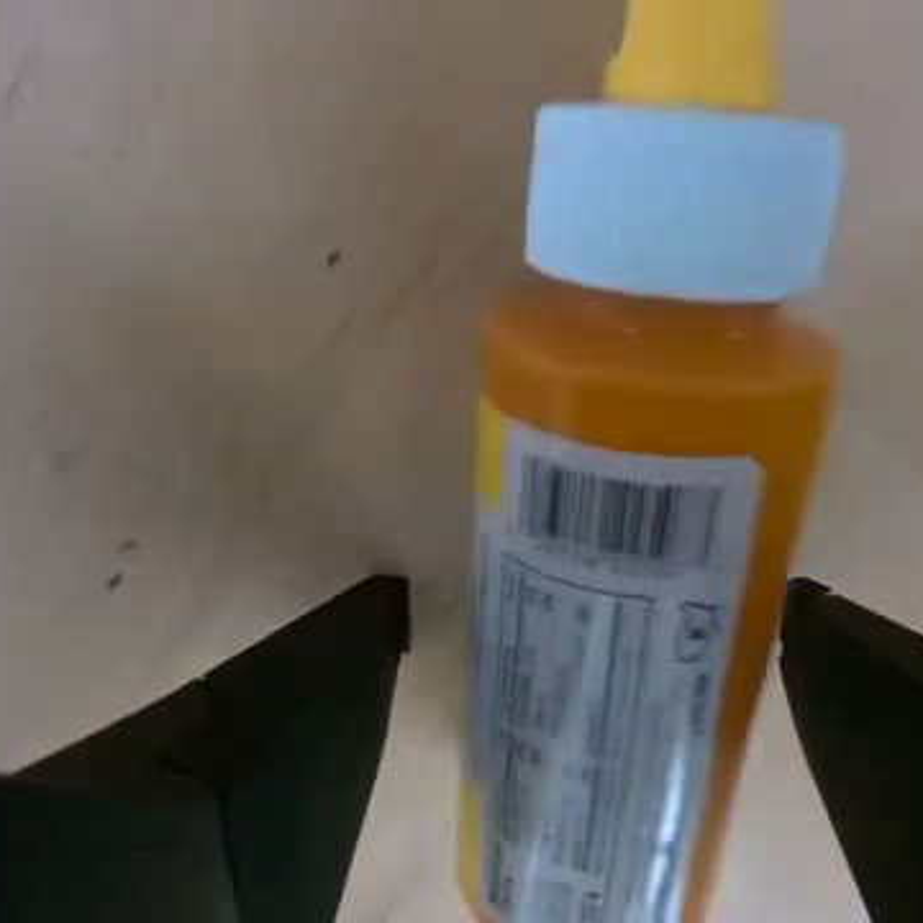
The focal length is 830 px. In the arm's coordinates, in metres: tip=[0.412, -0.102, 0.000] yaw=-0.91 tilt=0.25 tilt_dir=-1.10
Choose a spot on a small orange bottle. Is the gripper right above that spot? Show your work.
Small orange bottle: at (642, 537)
Spot straight below the gripper: (584, 615)
Gap right in the image ≈ -0.003 m
Gap up in the image ≈ 0.024 m
Image right, in the arm's axes = (cos(yaw), sin(yaw)) = (cos(-0.91), sin(-0.91)) = (0.614, -0.790)
Image up, in the arm's axes = (-sin(yaw), cos(yaw)) = (0.790, 0.614)
Move = gap right * image right + gap up * image up = -0.003 * (0.614, -0.790) + 0.024 * (0.790, 0.614) = (0.017, 0.017) m
New position = tip + move = (0.412, -0.102) + (0.017, 0.017) = (0.429, -0.085) m
Length of the move = sqrt(0.017^2 + 0.017^2) = 0.024 m
Lined up (within 0.02 m)? 0.024 >= 0.02, so no
